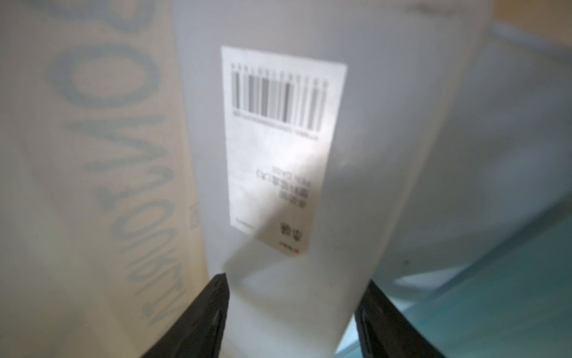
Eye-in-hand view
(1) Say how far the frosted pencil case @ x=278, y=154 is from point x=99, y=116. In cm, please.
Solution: 6.5 centimeters
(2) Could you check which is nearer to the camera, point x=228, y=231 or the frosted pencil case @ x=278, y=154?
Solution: The frosted pencil case @ x=278, y=154
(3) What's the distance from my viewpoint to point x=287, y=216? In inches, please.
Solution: 3.0 inches
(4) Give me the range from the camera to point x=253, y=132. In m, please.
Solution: 0.068 meters
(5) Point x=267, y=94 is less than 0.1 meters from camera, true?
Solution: Yes
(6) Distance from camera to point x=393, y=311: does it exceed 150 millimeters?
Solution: No
